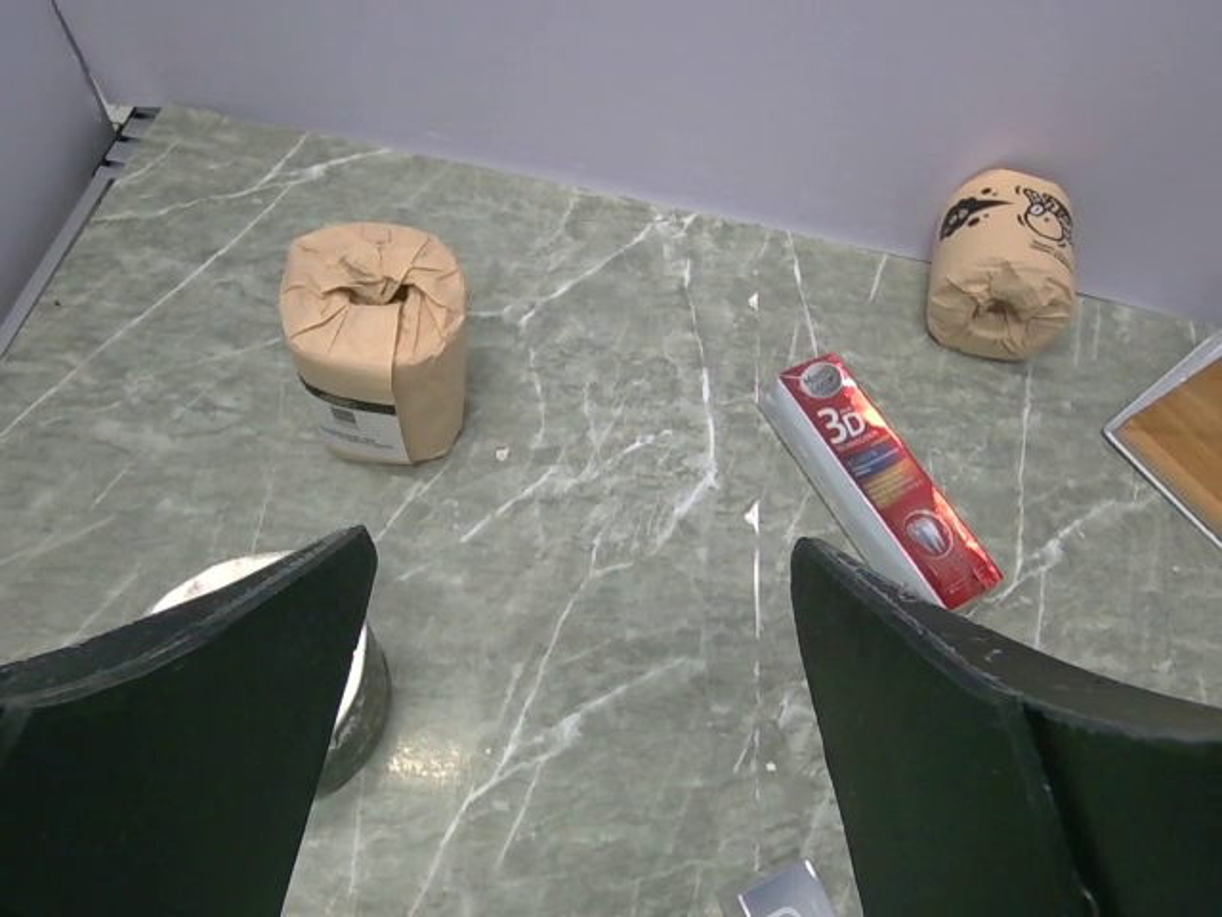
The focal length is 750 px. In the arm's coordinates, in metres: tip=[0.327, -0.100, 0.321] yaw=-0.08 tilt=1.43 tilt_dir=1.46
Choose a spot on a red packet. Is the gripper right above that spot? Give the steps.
Red packet: pixel (881, 495)
Spot straight below the gripper: (480, 781)
Gap right in the picture: about 0.243 m
Gap up in the picture: about 0.180 m
Picture right, in the arm's axes = (cos(yaw), sin(yaw)) = (cos(-0.08), sin(-0.08)) = (0.997, -0.080)
Picture up, in the arm's axes = (-sin(yaw), cos(yaw)) = (0.080, 0.997)
Move = gap right * picture right + gap up * picture up = 0.243 * (0.997, -0.080) + 0.180 * (0.080, 0.997) = (0.257, 0.160) m
New position = tip + move = (0.327, -0.100) + (0.257, 0.160) = (0.584, 0.060) m
Length of the move = sqrt(0.257^2 + 0.160^2) = 0.303 m
Lined up (within 0.02 m)? 0.303 >= 0.02, so no
